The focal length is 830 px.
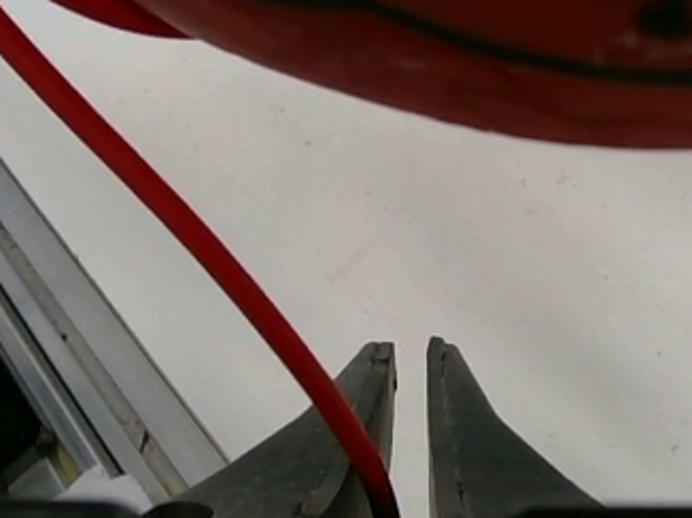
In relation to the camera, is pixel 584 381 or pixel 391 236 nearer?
pixel 584 381

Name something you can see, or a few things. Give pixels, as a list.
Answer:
- cable [168,217]

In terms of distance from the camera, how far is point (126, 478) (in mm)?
378

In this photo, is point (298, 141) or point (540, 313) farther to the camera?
point (298, 141)

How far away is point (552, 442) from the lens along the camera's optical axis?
32.6 centimetres

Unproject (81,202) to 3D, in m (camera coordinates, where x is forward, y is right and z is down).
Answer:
(0.489, -0.147, -0.031)

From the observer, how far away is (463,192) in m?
0.411

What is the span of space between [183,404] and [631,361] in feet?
0.672

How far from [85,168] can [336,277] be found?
18.7 centimetres

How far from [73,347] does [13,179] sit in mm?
139

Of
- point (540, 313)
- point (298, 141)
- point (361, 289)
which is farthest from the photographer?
point (298, 141)

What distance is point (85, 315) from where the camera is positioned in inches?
17.74

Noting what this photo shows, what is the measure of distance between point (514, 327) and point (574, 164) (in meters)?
0.094

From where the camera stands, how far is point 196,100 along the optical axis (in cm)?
50.9

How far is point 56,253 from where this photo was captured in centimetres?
48.1

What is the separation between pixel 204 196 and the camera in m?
0.462

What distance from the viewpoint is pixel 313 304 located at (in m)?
0.400

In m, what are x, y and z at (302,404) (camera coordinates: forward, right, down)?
(0.372, -0.018, 0.064)
